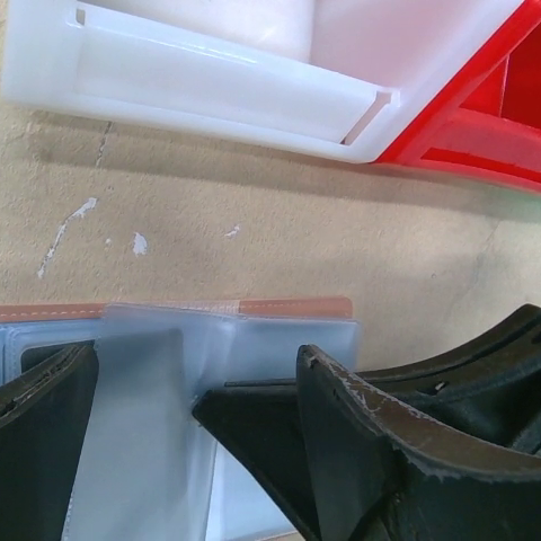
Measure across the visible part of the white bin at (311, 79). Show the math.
Actual size ≈ 12.1 cm
Edge pixels: (2, 81), (446, 81)
Size in pixels = 446 - 2 = 444 px
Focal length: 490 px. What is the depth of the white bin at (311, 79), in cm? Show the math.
Distance = focal length · actual size / size in pixels = 490 · 12.1 / 444 = 13.4 cm
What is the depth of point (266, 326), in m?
0.193
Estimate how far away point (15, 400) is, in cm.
9.5
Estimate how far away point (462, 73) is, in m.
0.140
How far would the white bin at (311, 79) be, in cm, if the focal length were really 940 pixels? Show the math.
Distance = focal length · actual size / size in pixels = 940 · 12.1 / 444 = 25.6 cm
